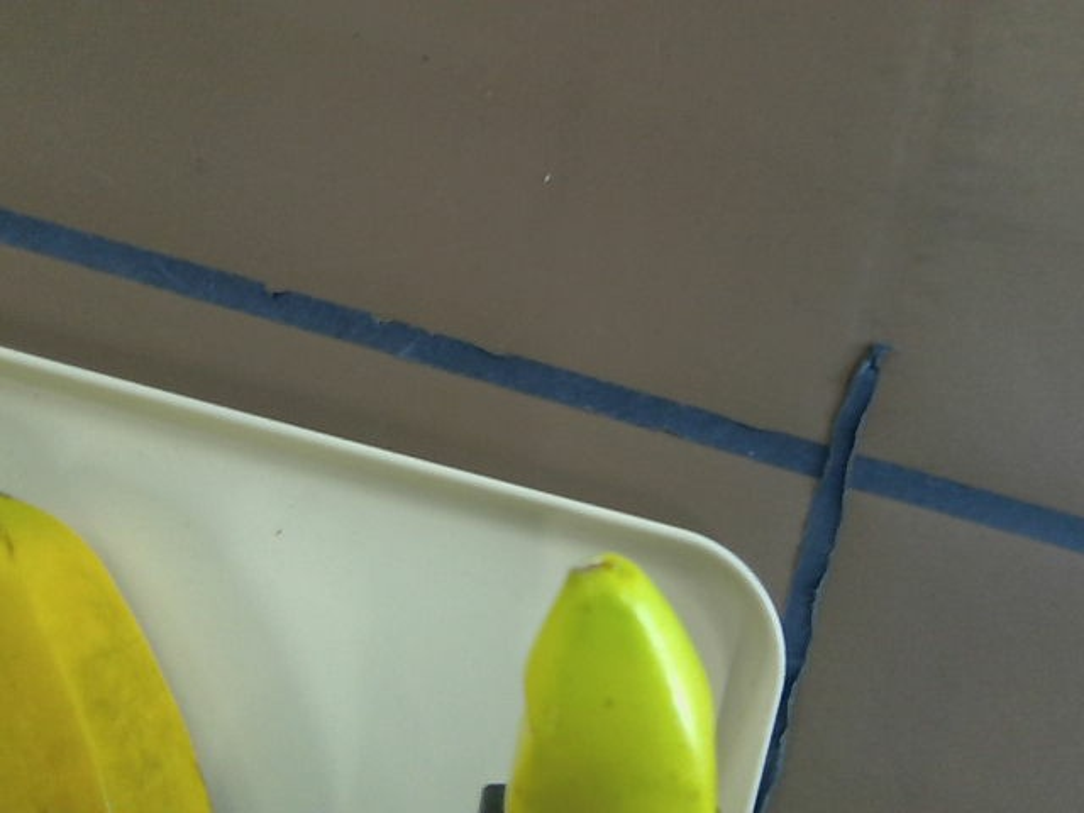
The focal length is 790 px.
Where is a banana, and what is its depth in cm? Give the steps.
Pixel: (619, 718)
Edge pixels: (525, 683), (708, 683)
Span in the image = 708 - 525 = 183 px
Real span ≈ 3.1 cm
Distance from the camera = focal length · real span / span in the image = 790 · 3.1 / 183 = 13.4 cm
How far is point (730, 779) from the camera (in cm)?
21.0
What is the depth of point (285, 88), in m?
0.226
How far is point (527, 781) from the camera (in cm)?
12.9
